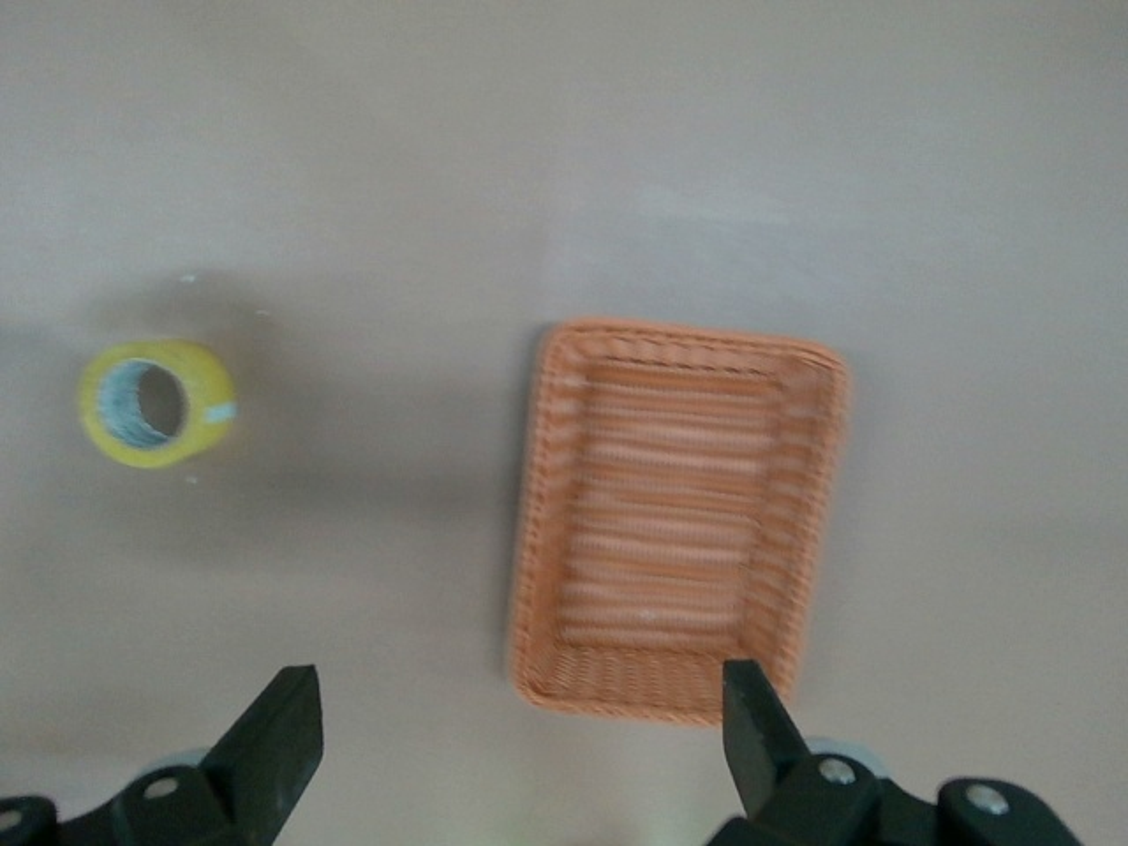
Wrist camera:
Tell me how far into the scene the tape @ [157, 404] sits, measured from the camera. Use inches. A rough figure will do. 24 inches
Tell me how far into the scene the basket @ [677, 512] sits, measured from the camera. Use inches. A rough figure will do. 24 inches
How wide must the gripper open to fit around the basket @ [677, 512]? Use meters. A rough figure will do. 0.24 meters
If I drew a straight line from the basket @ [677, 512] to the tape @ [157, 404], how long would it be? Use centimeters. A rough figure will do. 48 centimeters
